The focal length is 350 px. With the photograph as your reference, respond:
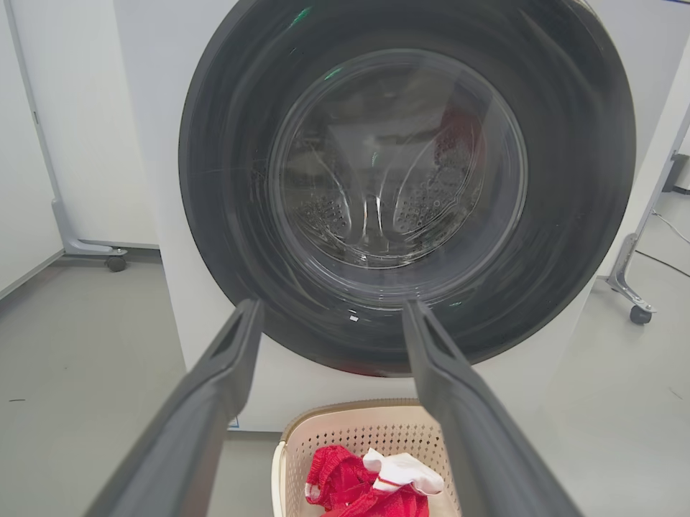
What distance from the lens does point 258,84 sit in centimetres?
34.8

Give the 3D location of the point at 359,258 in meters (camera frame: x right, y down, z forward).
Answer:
(0.019, 0.001, 0.484)

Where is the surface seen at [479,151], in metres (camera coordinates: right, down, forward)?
(0.153, -0.121, 0.403)

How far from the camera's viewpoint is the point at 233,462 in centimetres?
55.7

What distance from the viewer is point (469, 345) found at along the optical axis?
0.45 meters

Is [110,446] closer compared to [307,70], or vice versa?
[307,70]

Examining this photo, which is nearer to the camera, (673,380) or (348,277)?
(348,277)

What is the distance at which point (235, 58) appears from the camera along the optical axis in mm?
327

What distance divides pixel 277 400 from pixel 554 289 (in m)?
0.42

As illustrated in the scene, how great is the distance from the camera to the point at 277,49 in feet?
1.09

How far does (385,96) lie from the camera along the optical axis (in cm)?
38.5

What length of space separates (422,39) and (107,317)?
931 mm

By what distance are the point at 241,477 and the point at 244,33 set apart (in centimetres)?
59.5

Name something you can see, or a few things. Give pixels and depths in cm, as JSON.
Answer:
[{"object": "basket", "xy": [353, 431], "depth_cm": 52.4}, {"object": "clothes", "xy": [346, 481], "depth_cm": 45.9}]

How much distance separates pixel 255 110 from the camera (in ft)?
1.19

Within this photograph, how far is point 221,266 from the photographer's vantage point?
0.42 meters

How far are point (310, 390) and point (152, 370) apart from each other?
393mm

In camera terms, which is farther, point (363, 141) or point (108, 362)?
point (108, 362)
